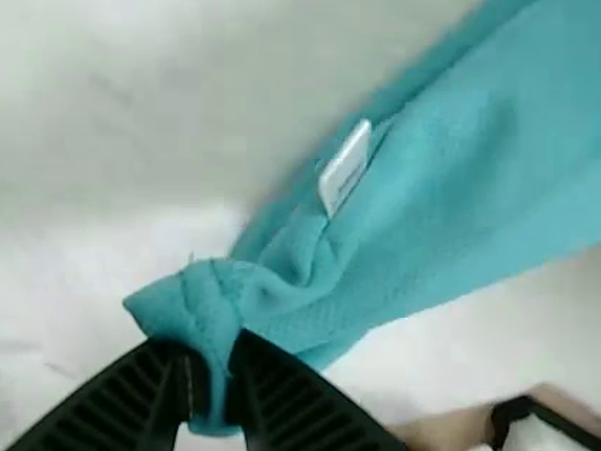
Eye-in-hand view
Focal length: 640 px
Let me know the depth of the point at (x=186, y=238).
Options: 61 mm | 211 mm | 392 mm | 114 mm
Answer: 211 mm
What's the z-distance of the point at (x=580, y=263) from the camera?
Options: 230 mm | 162 mm | 328 mm
Answer: 230 mm
Tell me the distance from the viewpoint to the point at (x=570, y=153).
Options: 97 mm | 204 mm
Answer: 204 mm
how far away is the point at (x=360, y=308) from the camera in this shot
Options: 131 mm | 214 mm | 80 mm
Answer: 214 mm
how far the point at (x=584, y=404) from the point at (x=570, y=153)
Options: 109 mm | 447 mm | 221 mm
Answer: 109 mm
How far back from the lens is the point at (x=584, y=404)?
Options: 753 mm | 439 mm | 256 mm | 1291 mm
Answer: 256 mm
Distance from camera: which is greater, the point at (x=499, y=82) or the point at (x=138, y=375)?
Options: the point at (x=138, y=375) | the point at (x=499, y=82)
Answer: the point at (x=499, y=82)
